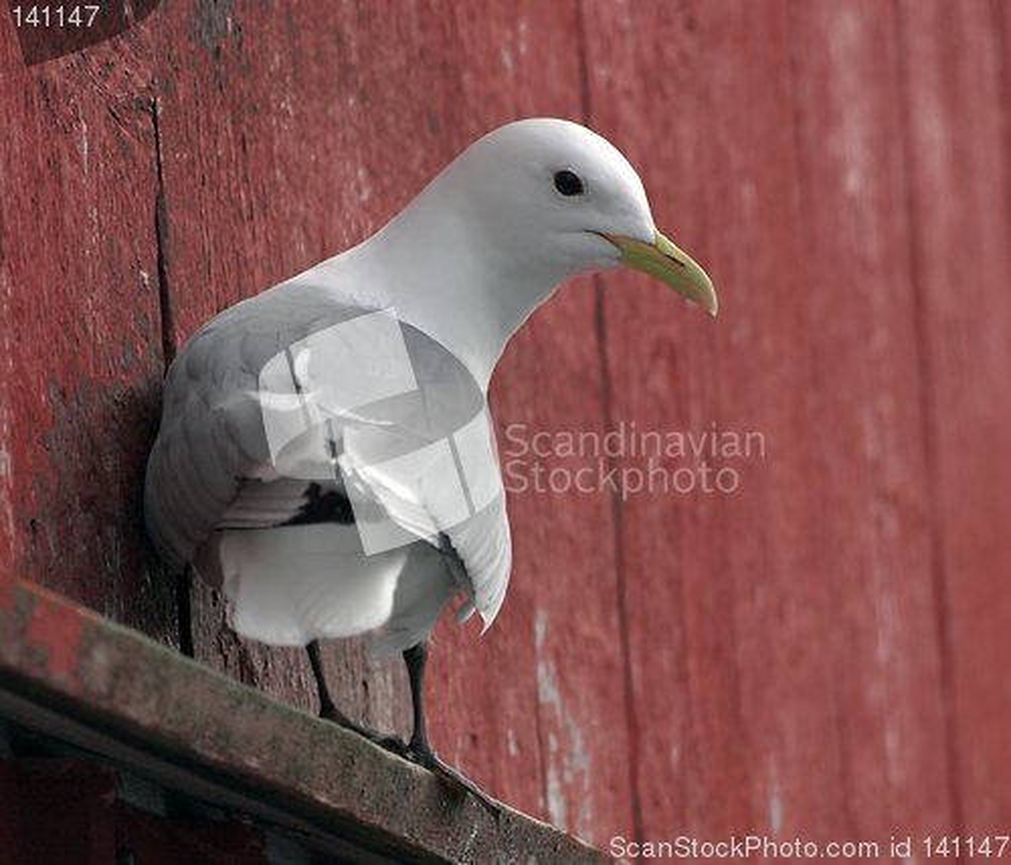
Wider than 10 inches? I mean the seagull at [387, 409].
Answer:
no
